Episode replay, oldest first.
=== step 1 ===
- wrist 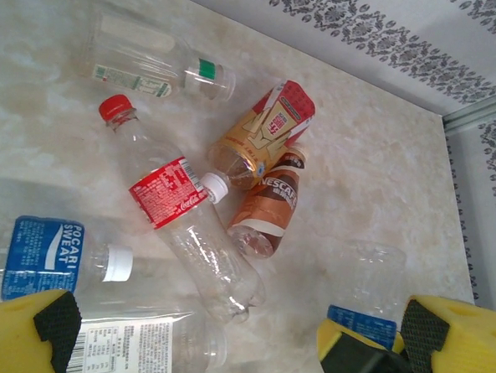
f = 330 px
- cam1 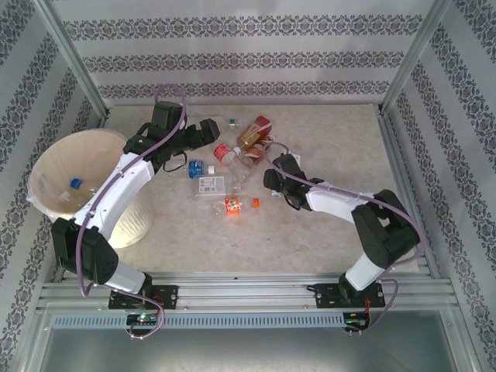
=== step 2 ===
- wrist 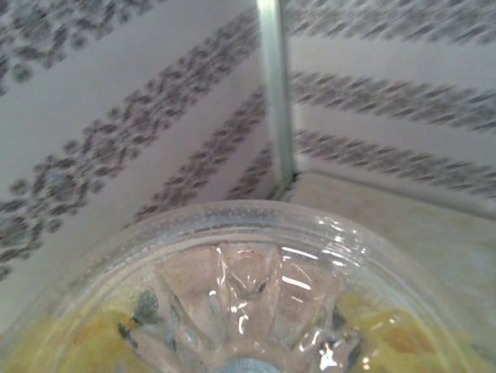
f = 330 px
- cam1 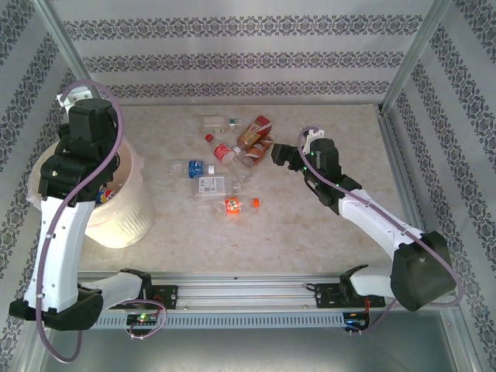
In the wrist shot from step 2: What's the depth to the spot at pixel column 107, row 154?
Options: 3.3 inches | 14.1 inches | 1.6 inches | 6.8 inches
14.1 inches
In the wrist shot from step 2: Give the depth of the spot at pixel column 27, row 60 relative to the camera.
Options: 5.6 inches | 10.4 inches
10.4 inches
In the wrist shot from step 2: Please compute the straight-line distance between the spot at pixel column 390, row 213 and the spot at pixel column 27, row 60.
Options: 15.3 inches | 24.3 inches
24.3 inches
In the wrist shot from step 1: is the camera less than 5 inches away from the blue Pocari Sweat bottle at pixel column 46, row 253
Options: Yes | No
No
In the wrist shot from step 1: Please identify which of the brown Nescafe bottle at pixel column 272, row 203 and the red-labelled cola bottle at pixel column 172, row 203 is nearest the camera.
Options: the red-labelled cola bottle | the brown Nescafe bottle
the red-labelled cola bottle
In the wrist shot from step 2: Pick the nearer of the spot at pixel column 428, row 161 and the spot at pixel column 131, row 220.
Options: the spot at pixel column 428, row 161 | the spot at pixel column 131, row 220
the spot at pixel column 131, row 220
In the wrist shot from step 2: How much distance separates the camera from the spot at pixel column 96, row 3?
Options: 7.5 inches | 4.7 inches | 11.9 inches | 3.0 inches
11.9 inches
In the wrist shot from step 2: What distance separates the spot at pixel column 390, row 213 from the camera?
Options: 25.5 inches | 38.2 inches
25.5 inches
